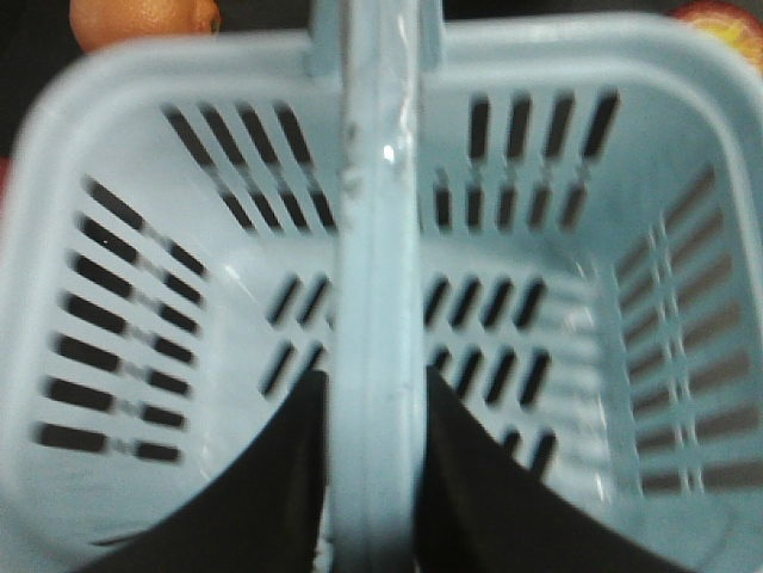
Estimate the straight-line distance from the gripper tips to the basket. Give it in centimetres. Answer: 19.6 cm
